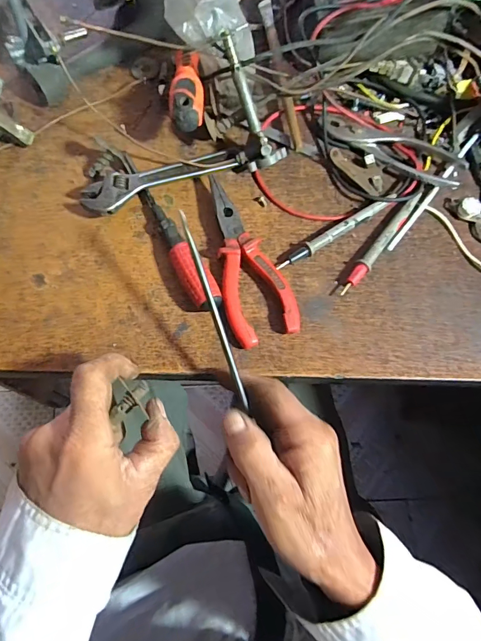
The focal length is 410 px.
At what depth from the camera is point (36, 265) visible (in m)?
0.32

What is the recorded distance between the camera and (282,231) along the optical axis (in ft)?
1.18

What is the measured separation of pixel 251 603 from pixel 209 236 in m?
0.34

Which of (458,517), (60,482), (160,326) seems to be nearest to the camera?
(60,482)

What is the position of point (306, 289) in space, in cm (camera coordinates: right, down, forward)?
(5.2, -2.5, 34.1)

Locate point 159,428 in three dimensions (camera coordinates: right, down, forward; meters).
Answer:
(-0.054, 0.071, 0.259)

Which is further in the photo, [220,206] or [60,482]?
[220,206]

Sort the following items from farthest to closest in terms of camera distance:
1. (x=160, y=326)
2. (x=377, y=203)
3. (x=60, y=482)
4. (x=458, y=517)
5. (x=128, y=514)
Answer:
(x=458, y=517) → (x=377, y=203) → (x=160, y=326) → (x=128, y=514) → (x=60, y=482)

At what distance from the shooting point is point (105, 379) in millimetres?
242

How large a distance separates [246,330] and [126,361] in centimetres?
9.5

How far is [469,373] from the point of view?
13.11 inches

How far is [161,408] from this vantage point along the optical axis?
270mm

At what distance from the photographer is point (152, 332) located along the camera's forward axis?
1.032ft

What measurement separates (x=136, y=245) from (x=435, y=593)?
359mm

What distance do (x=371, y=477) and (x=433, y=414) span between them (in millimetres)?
221

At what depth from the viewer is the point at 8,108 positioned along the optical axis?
0.36 m

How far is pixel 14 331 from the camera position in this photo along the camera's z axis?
0.998 feet

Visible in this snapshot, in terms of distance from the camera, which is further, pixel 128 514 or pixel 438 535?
pixel 438 535

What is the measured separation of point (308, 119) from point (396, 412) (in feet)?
3.00

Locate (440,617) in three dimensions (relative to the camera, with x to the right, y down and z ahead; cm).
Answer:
(14.5, 21.9, 30.7)

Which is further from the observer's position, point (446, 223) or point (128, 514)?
point (446, 223)

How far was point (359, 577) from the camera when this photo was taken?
0.26 metres

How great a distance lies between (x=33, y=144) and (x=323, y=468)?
14.29 inches
